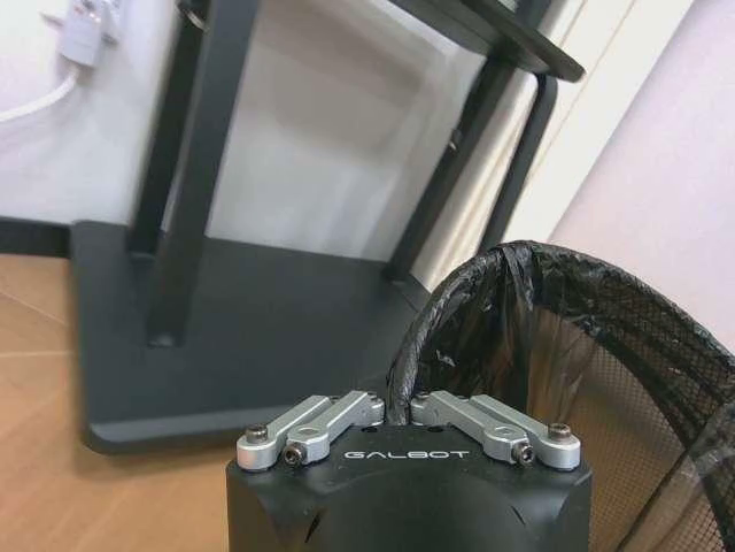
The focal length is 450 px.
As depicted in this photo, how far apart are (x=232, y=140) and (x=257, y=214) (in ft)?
0.52

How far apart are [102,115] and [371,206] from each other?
21.81 inches

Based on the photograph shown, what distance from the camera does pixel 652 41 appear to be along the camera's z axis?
992mm

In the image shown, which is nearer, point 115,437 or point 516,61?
point 115,437

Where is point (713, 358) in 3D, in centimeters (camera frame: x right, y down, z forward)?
(17.8, 3.9, 23.1)

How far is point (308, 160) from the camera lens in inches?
35.01

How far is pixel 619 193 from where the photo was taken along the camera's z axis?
111.7cm

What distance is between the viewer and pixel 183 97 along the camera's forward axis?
0.59 meters

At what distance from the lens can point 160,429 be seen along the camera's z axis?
1.490 ft

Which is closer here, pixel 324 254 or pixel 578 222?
pixel 324 254

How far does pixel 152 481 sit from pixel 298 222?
1.926 feet

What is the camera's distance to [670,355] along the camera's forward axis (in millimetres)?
244

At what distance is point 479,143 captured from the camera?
3.124ft

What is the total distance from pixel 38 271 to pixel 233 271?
0.29m

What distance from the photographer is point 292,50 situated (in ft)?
2.47

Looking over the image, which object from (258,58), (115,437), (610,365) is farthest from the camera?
(258,58)

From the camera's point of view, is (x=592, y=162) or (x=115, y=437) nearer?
(x=115, y=437)

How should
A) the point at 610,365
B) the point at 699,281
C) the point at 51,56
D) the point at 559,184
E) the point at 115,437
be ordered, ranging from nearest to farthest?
the point at 610,365, the point at 115,437, the point at 51,56, the point at 699,281, the point at 559,184

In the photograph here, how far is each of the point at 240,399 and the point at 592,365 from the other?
15.57 inches

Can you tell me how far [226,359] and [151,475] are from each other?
152 mm

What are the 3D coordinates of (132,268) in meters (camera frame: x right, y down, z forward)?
(-0.339, -0.020, 0.651)

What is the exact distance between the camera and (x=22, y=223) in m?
0.69

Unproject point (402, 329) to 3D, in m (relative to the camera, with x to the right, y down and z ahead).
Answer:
(0.064, 0.088, 0.847)
